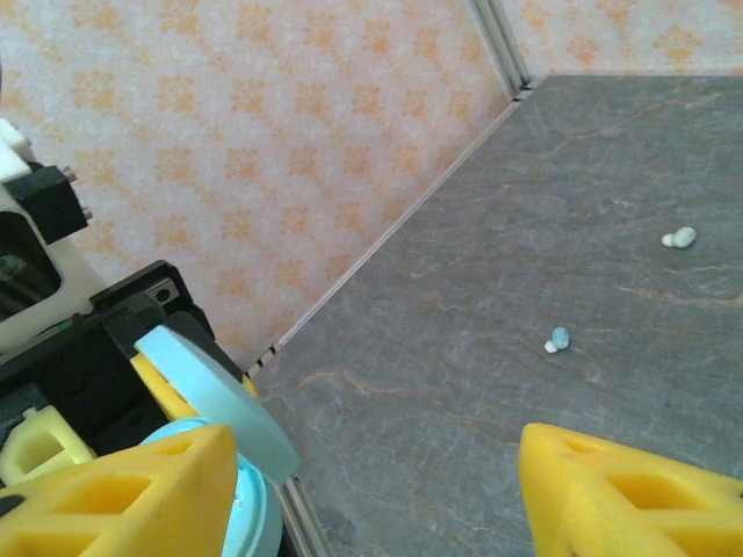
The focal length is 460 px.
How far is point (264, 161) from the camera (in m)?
0.687
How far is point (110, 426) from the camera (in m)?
0.181
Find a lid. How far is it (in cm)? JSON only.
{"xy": [202, 382], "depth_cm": 10.1}
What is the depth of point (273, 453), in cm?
10.2
